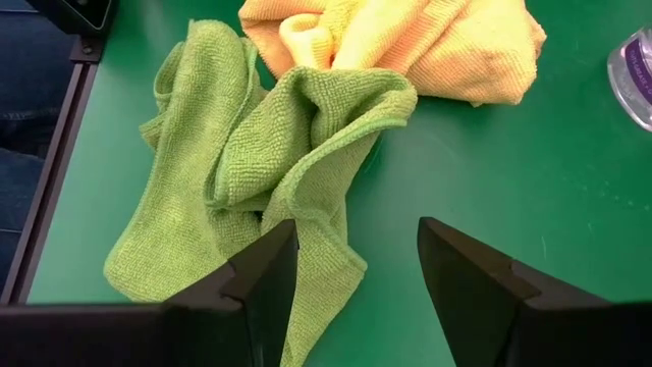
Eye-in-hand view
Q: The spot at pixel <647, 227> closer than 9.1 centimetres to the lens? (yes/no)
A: No
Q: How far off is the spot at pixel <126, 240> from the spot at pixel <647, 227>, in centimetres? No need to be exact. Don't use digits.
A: Thirty-three centimetres
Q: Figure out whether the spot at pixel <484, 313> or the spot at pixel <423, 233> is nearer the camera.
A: The spot at pixel <484, 313>
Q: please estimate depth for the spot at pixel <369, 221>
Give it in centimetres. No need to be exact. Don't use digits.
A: Twenty-two centimetres
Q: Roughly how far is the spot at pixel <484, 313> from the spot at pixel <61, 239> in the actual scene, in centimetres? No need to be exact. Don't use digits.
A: Twenty-seven centimetres
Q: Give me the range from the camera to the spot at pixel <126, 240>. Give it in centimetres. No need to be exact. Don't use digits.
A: Twenty centimetres
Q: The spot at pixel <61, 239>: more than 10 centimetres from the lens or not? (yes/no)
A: Yes
